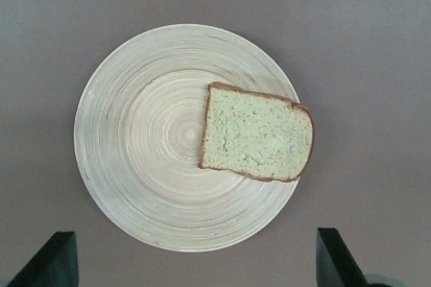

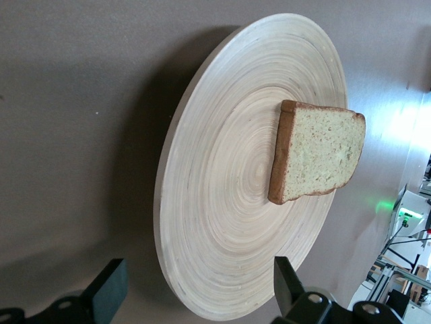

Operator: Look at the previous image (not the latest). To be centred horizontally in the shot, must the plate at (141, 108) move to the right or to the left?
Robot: right
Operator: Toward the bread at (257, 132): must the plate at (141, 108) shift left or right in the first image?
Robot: right
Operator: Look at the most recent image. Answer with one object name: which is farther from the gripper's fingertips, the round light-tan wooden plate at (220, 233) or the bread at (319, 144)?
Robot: the bread
